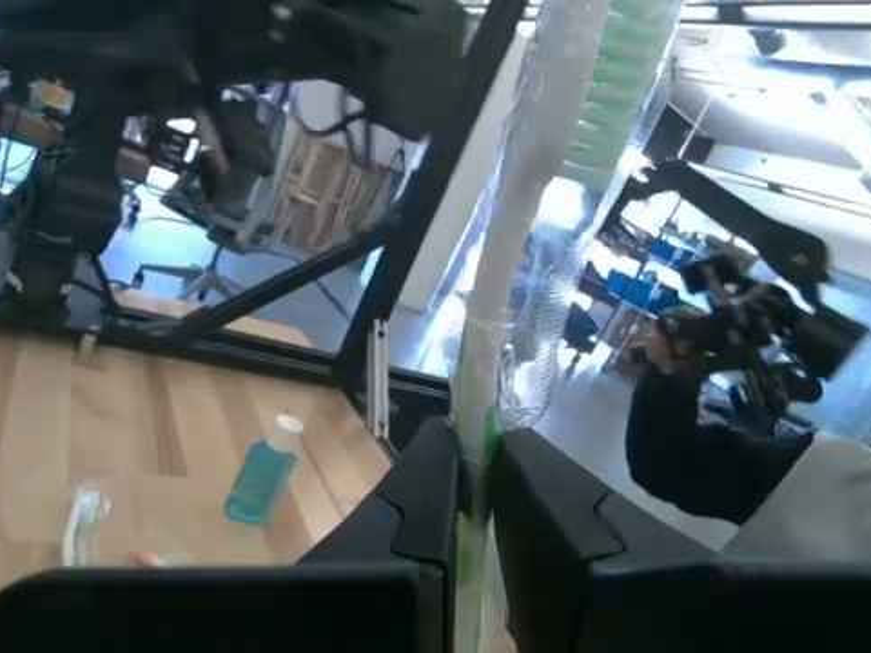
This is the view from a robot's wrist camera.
### To grasp the small blue bottle at pixel (267, 465), what opening width is needed?
(A) 0.6 in
(B) 1.4 in
B

